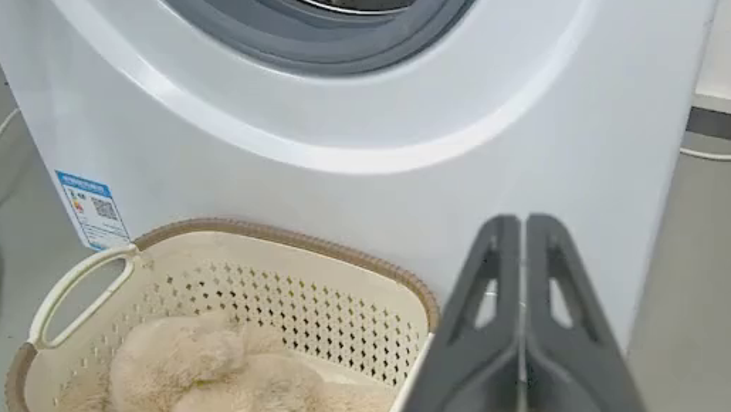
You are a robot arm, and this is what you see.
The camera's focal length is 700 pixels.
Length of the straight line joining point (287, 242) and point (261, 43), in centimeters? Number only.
18

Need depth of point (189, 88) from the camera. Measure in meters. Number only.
0.64

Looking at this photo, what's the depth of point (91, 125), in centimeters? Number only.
71

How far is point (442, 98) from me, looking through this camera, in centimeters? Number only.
51

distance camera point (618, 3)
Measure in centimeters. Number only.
39

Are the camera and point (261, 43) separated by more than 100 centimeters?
no

